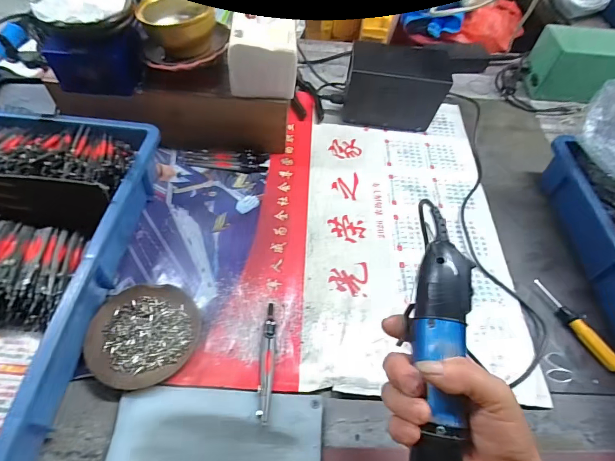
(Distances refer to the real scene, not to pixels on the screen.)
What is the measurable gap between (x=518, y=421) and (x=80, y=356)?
15.79 inches

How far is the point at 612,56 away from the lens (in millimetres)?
690

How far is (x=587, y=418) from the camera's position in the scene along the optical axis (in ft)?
1.295

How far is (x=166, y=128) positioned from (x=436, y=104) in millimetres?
441

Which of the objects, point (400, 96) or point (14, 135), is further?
point (400, 96)

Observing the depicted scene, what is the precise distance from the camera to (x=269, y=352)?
410 mm

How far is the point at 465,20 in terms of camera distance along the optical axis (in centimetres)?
82.6

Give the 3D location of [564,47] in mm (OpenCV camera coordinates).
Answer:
(472, -336, 679)

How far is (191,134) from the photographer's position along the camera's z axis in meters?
0.586

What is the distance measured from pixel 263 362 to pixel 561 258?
0.438 m

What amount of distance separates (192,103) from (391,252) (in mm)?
370

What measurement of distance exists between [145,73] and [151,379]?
414mm

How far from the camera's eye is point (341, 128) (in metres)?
0.658

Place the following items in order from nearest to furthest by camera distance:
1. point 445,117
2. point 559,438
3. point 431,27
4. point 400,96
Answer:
point 559,438, point 400,96, point 445,117, point 431,27

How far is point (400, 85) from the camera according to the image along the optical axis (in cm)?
58.7

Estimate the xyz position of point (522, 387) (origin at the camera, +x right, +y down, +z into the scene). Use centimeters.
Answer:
(23.9, 17.4, 41.1)

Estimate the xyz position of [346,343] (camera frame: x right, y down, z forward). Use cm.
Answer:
(4.5, 13.1, 42.8)

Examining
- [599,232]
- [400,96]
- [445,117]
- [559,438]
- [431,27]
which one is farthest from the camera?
[431,27]

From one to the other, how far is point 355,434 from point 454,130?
1.780 ft

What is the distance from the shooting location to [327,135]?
0.641 metres

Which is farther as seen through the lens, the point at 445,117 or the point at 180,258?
the point at 445,117

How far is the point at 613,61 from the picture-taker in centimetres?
69.4

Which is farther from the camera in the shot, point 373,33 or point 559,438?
point 373,33
